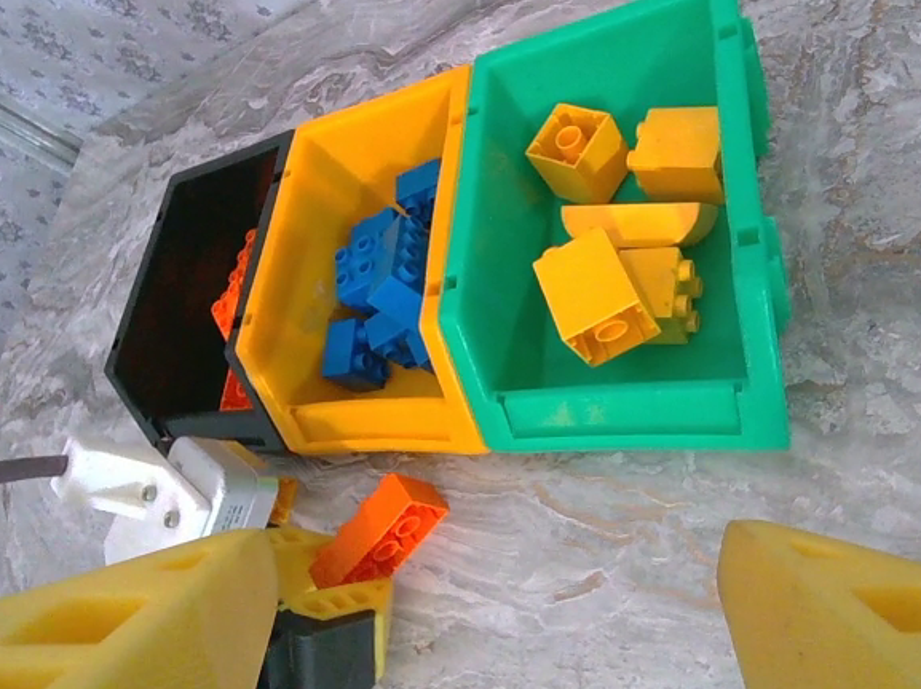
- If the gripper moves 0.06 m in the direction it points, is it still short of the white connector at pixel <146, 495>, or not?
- yes
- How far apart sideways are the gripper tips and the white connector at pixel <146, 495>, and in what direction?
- For the white connector at pixel <146, 495>: 0.123 m to the left.
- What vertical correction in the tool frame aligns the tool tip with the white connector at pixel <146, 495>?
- The TCP, moving up or down in the gripper frame to center on the white connector at pixel <146, 495>, needs to go 0.078 m down.
